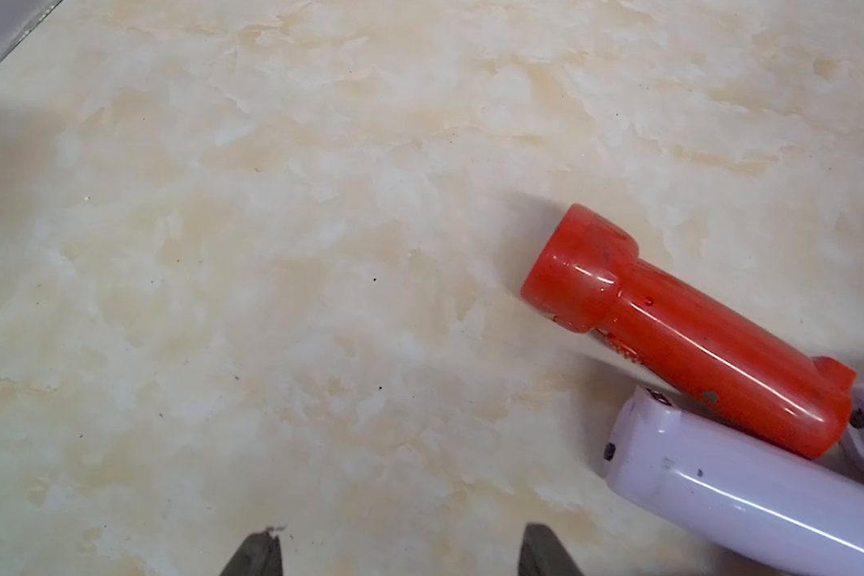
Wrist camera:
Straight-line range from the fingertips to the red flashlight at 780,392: 7 inches.
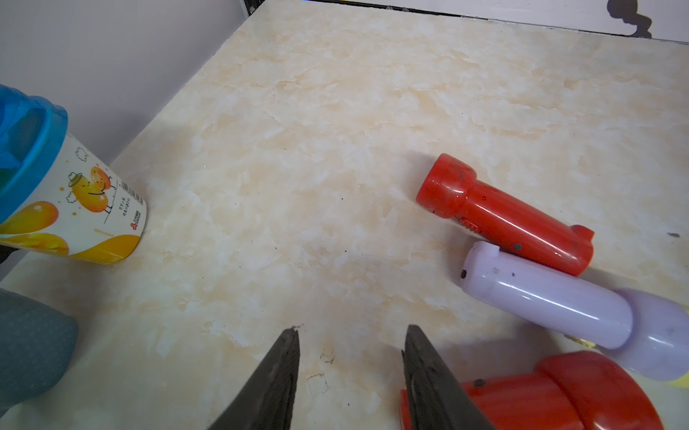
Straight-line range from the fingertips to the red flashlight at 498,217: 6 inches.
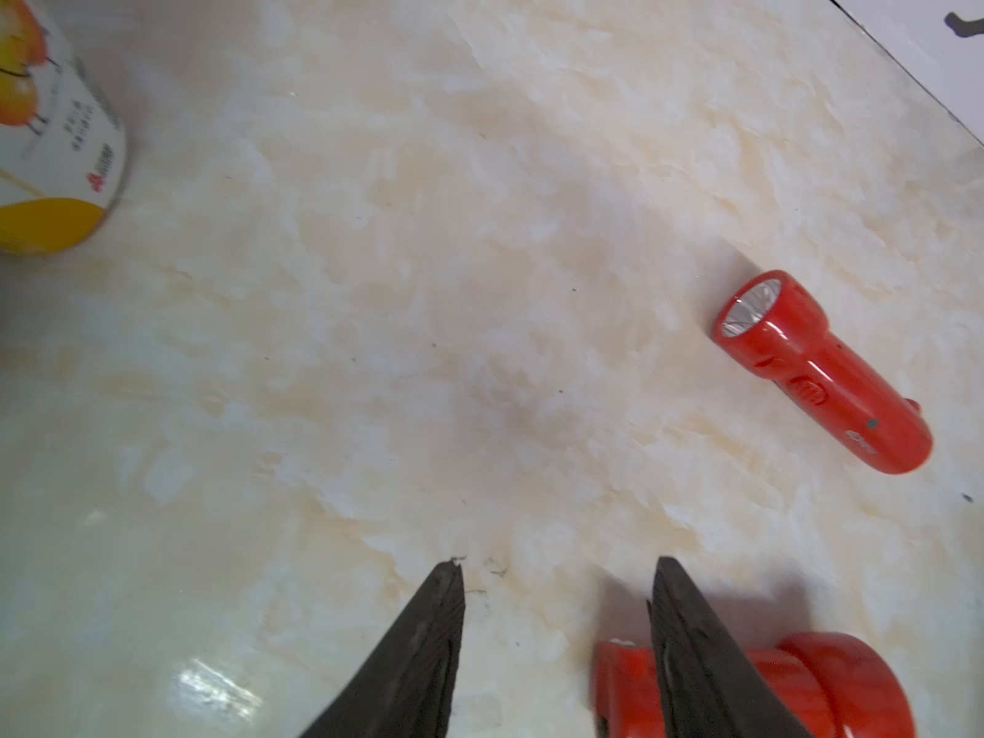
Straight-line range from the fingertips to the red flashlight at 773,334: 6 inches.
